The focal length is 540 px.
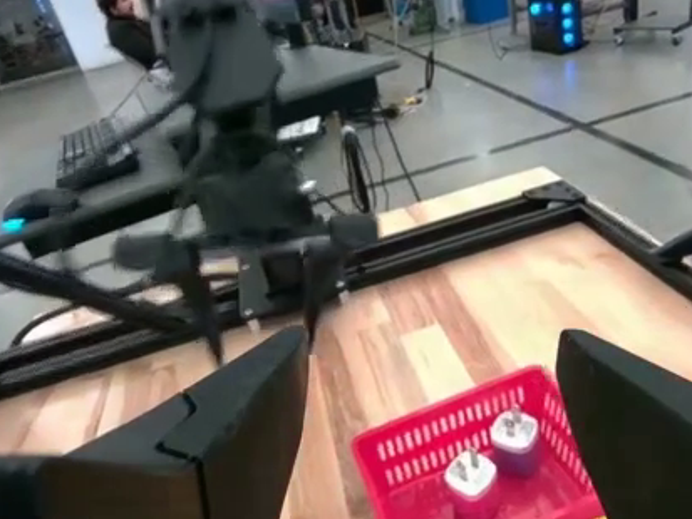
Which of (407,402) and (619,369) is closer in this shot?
(619,369)

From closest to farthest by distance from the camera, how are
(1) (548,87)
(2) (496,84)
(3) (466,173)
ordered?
(3) (466,173) < (1) (548,87) < (2) (496,84)

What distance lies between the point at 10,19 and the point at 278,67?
227.10 inches

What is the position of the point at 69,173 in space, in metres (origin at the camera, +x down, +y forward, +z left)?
(-0.166, 1.076, 0.528)

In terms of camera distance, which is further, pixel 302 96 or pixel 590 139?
pixel 590 139

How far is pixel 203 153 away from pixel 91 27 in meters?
5.597

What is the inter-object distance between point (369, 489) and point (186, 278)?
0.187m

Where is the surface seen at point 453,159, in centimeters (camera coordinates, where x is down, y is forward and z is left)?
(-58.5, 315.7, -63.1)

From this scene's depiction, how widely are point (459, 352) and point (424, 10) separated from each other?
17.542 feet

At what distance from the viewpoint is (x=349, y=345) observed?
1.840ft

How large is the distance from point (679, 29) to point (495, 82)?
1583 millimetres

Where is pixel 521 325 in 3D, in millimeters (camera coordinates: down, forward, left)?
(65, 523, -173)

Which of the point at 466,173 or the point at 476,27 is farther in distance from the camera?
the point at 476,27

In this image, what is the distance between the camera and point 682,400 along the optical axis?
0.071 metres

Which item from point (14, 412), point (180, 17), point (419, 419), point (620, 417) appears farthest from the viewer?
point (14, 412)

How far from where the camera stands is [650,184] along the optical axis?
241.4cm

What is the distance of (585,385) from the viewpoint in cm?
9.1

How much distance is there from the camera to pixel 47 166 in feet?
3.934

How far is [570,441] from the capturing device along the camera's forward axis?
372 mm

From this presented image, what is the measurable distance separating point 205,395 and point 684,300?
1.782 feet

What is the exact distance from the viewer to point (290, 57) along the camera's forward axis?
1366mm

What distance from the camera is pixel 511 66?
460.0 cm

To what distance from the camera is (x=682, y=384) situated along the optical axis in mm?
76
